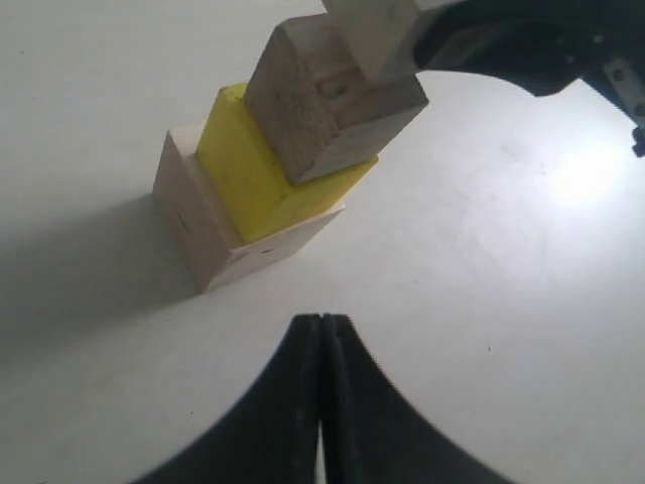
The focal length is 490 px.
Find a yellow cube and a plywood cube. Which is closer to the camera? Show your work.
Yellow cube: at (240, 163), depth ~ 23.7 cm
Plywood cube: at (326, 120), depth ~ 18.4 cm
Comparison: 18.4 < 23.7
Closer: plywood cube
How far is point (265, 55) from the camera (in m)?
0.201
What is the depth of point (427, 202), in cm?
43.8
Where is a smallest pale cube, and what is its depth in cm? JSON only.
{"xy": [218, 257], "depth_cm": 27.8}
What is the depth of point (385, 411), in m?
0.076
